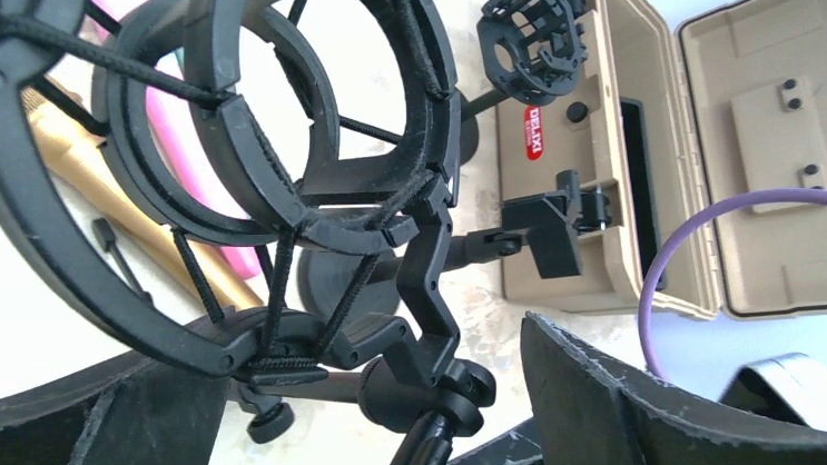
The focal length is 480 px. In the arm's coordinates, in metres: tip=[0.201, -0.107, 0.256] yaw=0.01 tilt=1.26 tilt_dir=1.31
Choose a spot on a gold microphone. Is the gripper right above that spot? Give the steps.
Gold microphone: at (69, 150)
Going straight down, the gripper lands at: (163, 362)
Error right in the image ≈ -0.082 m
Error up in the image ≈ 0.120 m
Image right, in the arm's axes = (cos(yaw), sin(yaw)) = (cos(0.01), sin(0.01)) = (1.000, 0.010)
Image up, in the arm's axes = (-sin(yaw), cos(yaw)) = (-0.010, 1.000)
Move = error right * image right + error up * image up = -0.082 * (1.000, 0.010) + 0.120 * (-0.010, 1.000) = (-0.083, 0.119) m
Target = tip + move = (0.201, -0.107) + (-0.083, 0.119) = (0.118, 0.012) m
Length of the move = sqrt((-0.083)^2 + 0.119^2) = 0.145 m
Lined up (within 0.02 m)? 0.145 >= 0.02, so no
